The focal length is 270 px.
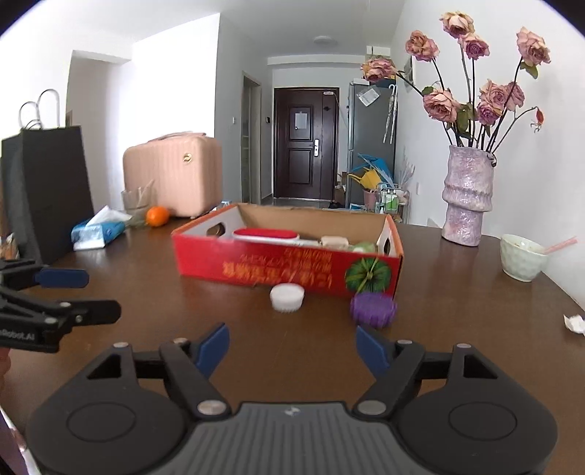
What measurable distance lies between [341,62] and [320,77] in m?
0.519

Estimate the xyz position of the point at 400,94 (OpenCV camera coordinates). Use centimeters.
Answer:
(113.8, -180.9, 232.9)

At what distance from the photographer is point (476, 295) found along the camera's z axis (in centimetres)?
35.9

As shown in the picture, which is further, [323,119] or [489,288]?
[323,119]

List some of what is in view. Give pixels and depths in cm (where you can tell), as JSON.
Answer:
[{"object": "white round cap", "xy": [287, 297], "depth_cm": 32.8}, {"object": "black bag", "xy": [44, 190]}, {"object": "red-and-white brush", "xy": [264, 234], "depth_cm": 51.1}, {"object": "red cardboard box", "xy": [285, 263], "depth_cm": 34.9}, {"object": "pale green bowl", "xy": [523, 257], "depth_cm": 37.7}]

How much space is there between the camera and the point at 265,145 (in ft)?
14.380

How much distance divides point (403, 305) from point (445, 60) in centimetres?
152.0

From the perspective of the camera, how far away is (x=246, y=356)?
0.831ft

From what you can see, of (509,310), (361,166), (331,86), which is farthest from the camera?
(331,86)

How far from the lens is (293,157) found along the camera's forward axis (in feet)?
15.514

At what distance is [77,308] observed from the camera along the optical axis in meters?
0.139

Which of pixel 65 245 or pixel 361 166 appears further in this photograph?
pixel 361 166

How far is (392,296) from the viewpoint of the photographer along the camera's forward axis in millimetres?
331

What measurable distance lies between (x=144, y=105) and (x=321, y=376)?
3681 mm

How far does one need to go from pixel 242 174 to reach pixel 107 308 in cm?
388.1

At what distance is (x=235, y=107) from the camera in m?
3.045

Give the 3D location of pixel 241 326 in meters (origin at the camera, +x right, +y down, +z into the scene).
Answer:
(-0.058, 0.071, 0.299)

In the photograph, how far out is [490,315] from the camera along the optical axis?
0.305 m
